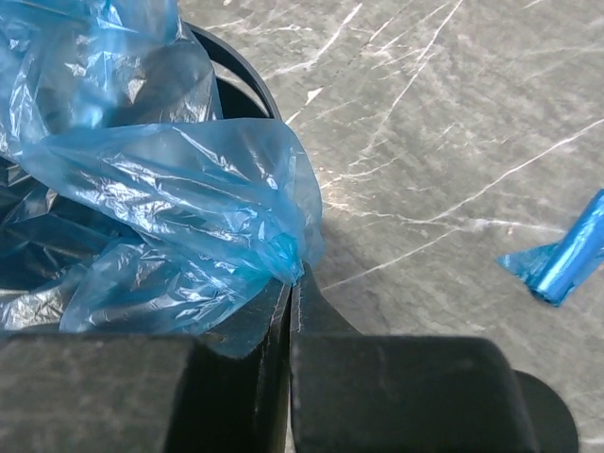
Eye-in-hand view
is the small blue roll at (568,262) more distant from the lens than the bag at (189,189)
Yep
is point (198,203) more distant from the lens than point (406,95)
Nope
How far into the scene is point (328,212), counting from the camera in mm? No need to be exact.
About 411 millimetres
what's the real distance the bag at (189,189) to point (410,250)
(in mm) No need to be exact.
About 298 millimetres
